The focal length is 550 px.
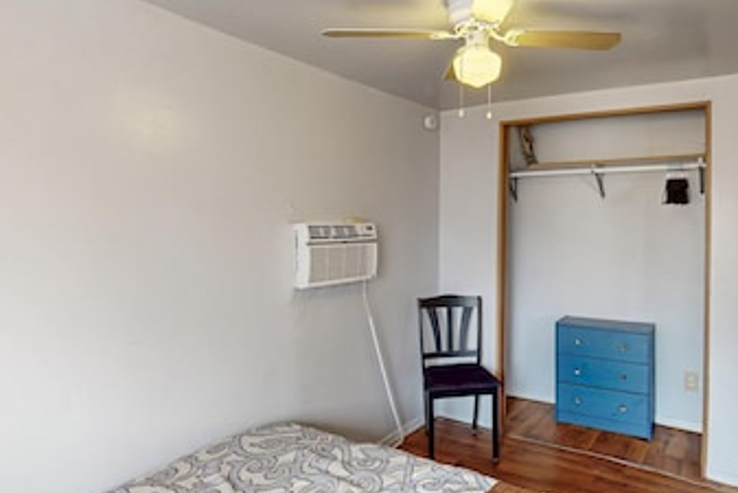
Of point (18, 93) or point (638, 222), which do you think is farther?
point (638, 222)

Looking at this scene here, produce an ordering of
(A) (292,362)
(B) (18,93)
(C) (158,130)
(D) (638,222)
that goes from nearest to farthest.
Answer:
(B) (18,93), (C) (158,130), (A) (292,362), (D) (638,222)

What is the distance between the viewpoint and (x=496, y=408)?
3.38m

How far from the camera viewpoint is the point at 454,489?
1890mm

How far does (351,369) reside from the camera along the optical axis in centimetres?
322

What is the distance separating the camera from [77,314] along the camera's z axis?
179 cm

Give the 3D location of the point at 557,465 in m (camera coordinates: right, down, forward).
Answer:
(1.09, 1.27, 3.42)

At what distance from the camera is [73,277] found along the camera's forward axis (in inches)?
69.7

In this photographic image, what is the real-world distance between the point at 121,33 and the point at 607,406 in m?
3.65

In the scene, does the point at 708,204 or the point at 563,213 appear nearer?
the point at 708,204

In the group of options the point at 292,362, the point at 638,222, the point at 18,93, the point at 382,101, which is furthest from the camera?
the point at 638,222

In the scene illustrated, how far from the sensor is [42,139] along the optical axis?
5.44 feet

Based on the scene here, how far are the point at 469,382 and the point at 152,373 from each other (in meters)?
1.96

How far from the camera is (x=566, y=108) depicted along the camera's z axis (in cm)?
352

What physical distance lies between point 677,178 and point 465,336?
1.76 metres

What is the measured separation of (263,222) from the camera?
2.55 metres

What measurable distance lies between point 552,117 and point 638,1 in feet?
5.01

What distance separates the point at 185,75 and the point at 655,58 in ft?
7.34

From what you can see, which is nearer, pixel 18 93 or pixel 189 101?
pixel 18 93

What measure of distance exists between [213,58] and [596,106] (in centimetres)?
235

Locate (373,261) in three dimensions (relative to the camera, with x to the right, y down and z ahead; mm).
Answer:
(13, 78, 3163)

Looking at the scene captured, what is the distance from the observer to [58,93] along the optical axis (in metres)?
1.69

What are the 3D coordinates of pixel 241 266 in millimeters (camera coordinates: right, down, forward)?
(-576, 82, 2445)
